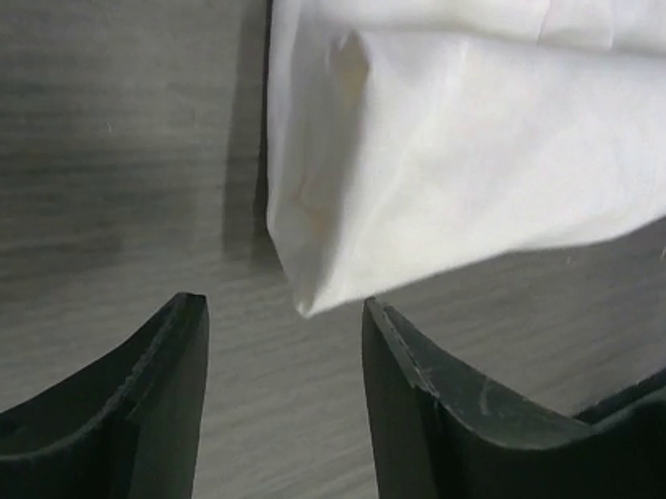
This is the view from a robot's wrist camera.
In camera coordinates, the spot at (565, 94) has a depth of 20cm.
The straight-line distance between the spot at (259, 168) and the spot at (377, 148) is 4cm.
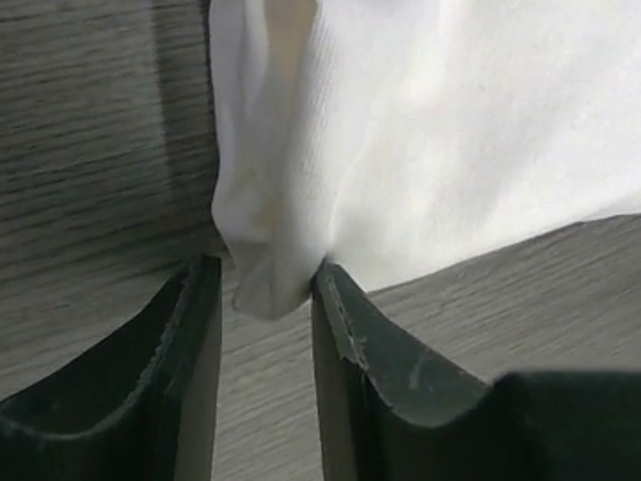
In camera coordinates, the spot at (473, 36) has a depth of 15cm.
The straight-line distance between the spot at (332, 345) and the spot at (473, 36) is 8cm.
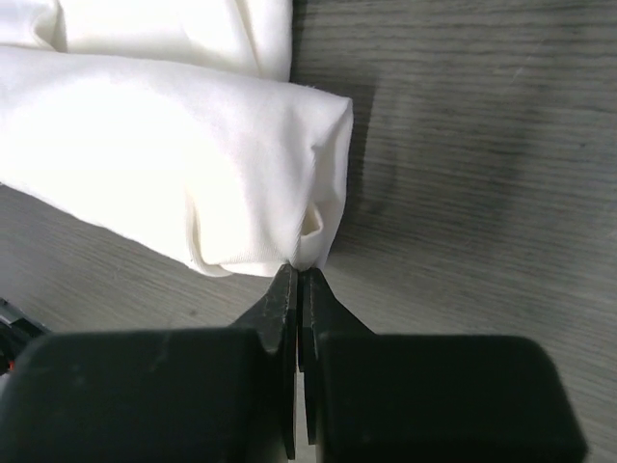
In camera coordinates, the spot at (307, 51) has a depth of 13cm.
The straight-line distance between the spot at (22, 114) and the spot at (257, 268) is 13cm.
